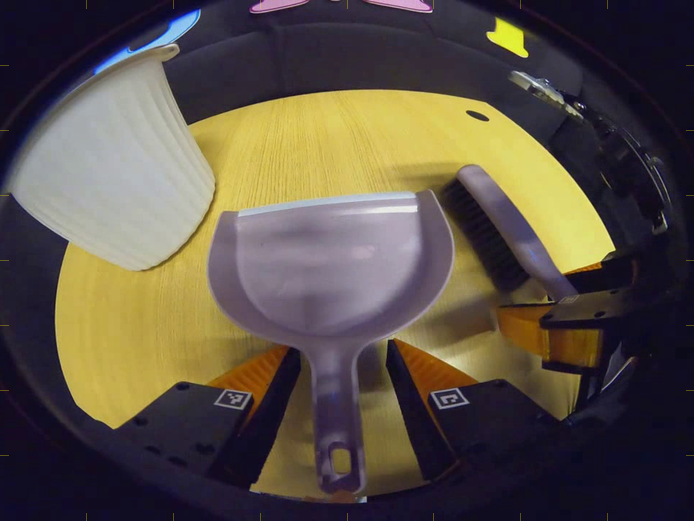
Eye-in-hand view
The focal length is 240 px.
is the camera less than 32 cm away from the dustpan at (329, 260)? yes
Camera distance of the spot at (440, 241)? about 16.8 cm
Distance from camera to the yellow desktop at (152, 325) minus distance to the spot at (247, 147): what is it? about -10.6 cm
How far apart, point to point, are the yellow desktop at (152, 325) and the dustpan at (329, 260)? about 21.3 cm
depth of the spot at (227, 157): about 27.5 cm
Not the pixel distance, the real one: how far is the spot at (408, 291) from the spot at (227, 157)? about 31.6 cm
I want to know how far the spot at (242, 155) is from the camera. about 27.4 cm
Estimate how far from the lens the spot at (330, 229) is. about 18.7 cm
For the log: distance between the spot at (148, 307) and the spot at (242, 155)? about 25.9 cm
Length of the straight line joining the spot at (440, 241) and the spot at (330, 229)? about 8.8 cm
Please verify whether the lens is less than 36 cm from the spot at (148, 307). yes
